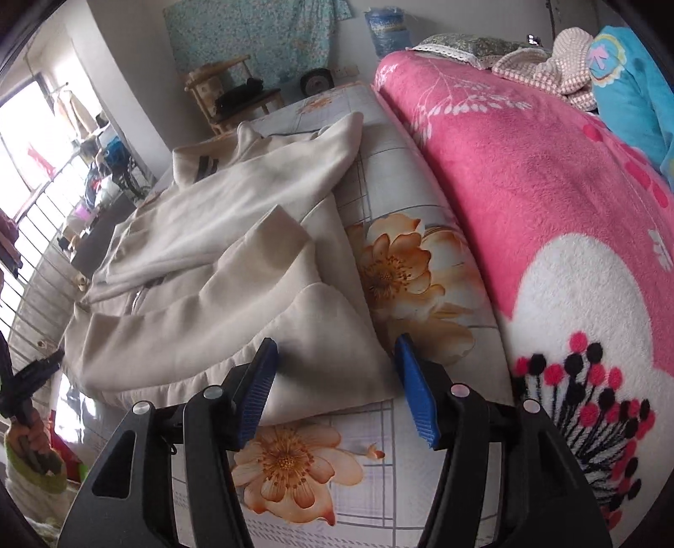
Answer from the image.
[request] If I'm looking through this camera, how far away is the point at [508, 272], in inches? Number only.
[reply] 4.8
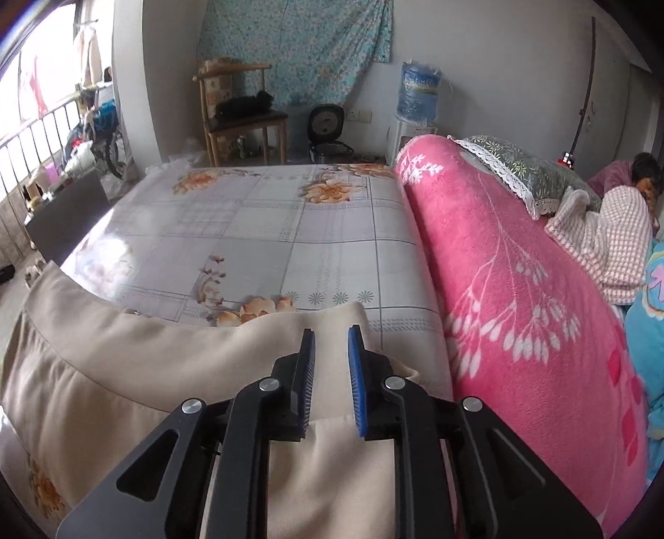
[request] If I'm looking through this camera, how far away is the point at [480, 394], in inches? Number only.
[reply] 6.5
